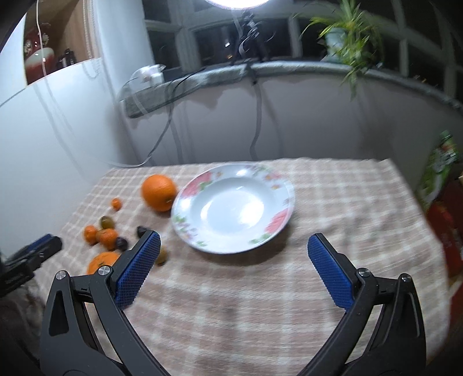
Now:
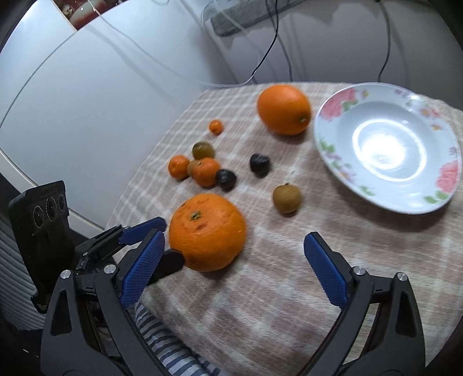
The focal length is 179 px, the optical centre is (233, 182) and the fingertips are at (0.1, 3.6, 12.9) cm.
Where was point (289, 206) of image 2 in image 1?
[160, 259]
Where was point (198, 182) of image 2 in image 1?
[104, 246]
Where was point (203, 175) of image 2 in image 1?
[107, 240]
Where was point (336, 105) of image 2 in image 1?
[194, 186]
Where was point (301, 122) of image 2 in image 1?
[167, 203]
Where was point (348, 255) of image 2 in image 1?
[197, 284]
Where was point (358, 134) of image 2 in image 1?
[209, 205]
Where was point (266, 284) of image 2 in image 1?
[151, 309]
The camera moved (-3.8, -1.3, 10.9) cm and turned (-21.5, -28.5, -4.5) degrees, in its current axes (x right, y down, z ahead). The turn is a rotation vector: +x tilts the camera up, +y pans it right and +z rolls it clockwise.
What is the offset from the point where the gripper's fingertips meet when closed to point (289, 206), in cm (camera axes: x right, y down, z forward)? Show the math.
Same point in image 1: (160, 259)
Lens distortion: too large to triangulate
Estimated depth: about 15.8 cm
Right of the camera: about 5.2 cm
Down from the camera: about 2.2 cm
From the fingertips = (right, down, depth) - fingertips = (5.2, 2.2, 15.8) - (0.1, 3.6, 12.9) = (5.1, -1.4, 2.9) cm
Between the fingers? no
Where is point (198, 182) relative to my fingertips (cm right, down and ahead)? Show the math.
Same point in image 1: (104, 246)
Lens distortion: too large to triangulate
Estimated depth: about 23.9 cm
Right of the camera = (x - centre x) * depth / focal length = (198 - 233) * 23.9 / 179 = -4.7 cm
Down from the camera = (y - centre y) * depth / focal length = (182 - 182) * 23.9 / 179 = 0.0 cm
From the fingertips = (right, down, depth) - fingertips = (-4.7, 0.0, 23.9) - (0.1, 3.6, 12.9) = (-4.8, -3.6, 11.0) cm
Between the fingers? no
